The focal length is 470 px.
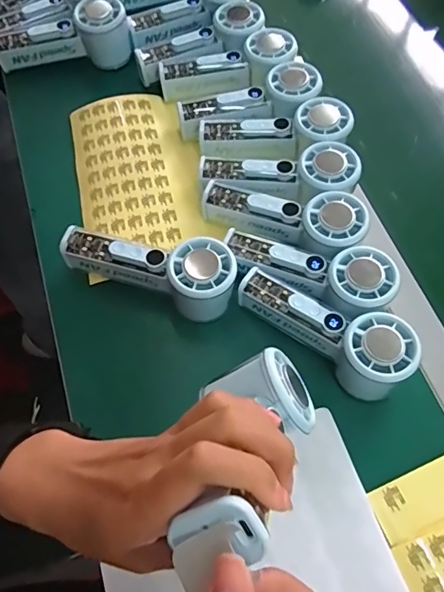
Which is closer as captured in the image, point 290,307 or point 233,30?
point 290,307

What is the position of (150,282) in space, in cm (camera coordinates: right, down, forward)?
(-6.3, -1.2, 41.2)

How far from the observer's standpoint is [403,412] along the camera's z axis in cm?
39.5

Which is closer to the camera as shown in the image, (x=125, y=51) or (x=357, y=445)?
(x=357, y=445)

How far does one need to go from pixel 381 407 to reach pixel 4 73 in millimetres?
550

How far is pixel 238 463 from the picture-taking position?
19.4cm

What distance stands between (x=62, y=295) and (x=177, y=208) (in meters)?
0.140

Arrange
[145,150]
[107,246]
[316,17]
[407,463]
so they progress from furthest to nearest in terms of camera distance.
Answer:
[316,17] → [145,150] → [107,246] → [407,463]

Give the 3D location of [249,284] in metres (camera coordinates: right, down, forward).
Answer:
(0.024, -0.010, 0.407)

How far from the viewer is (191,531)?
0.190m

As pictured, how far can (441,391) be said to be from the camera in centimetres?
48.6

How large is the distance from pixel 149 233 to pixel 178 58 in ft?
0.748

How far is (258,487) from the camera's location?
0.636ft

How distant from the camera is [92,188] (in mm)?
478

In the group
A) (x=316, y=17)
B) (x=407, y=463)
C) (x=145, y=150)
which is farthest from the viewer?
(x=316, y=17)

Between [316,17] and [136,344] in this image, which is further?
[316,17]

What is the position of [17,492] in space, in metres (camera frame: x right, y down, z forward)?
(-0.111, 0.107, 0.254)

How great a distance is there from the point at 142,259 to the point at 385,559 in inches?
11.53

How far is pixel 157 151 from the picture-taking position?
19.47 inches

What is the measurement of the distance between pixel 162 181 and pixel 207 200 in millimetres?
62

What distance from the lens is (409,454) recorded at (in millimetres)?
376

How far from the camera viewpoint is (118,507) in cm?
21.2

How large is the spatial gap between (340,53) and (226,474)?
0.759 meters
